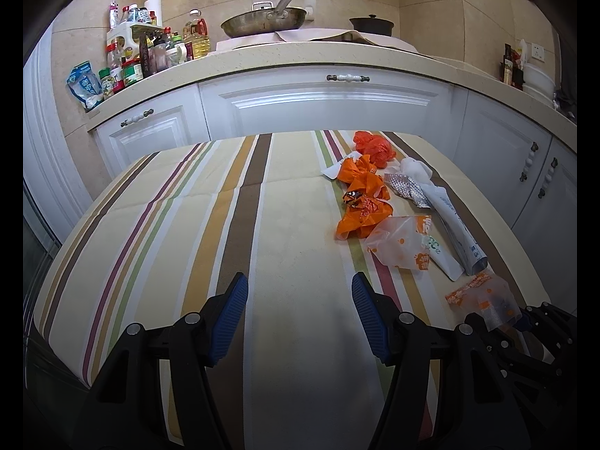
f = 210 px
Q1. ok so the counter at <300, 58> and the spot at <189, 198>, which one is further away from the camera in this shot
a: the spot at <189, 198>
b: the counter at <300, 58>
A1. b: the counter at <300, 58>

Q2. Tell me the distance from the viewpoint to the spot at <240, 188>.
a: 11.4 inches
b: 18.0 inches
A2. a: 11.4 inches

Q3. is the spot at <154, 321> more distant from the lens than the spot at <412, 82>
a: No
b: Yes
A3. a: No

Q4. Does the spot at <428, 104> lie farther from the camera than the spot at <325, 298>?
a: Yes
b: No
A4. a: Yes

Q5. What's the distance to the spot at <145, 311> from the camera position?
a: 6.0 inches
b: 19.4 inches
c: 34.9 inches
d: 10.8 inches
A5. a: 6.0 inches

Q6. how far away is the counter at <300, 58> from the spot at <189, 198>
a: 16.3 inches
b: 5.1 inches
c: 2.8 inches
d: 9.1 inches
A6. a: 16.3 inches

